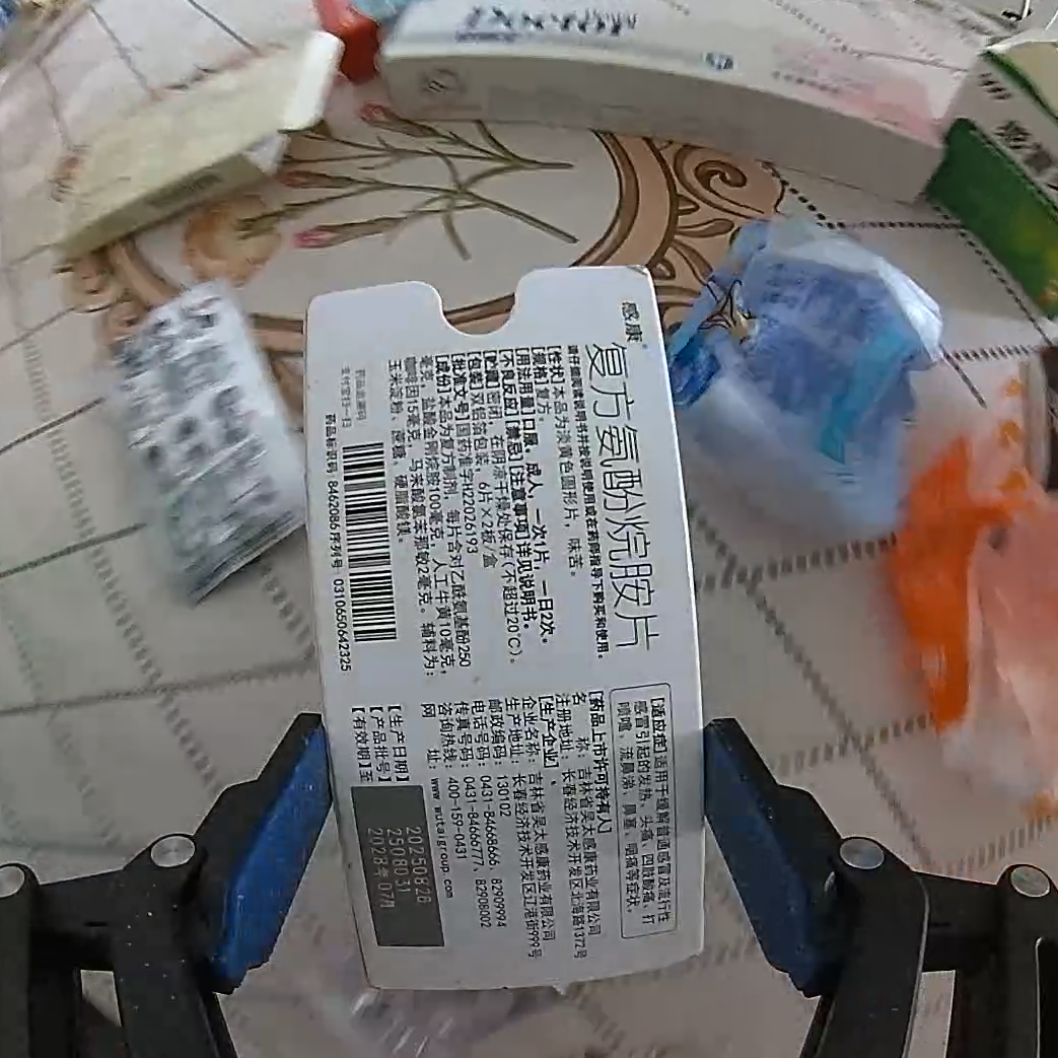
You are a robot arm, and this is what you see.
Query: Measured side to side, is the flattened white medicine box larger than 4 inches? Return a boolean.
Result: False
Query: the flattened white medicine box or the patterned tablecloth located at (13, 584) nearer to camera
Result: flattened white medicine box
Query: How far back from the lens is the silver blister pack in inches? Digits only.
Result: 6.9
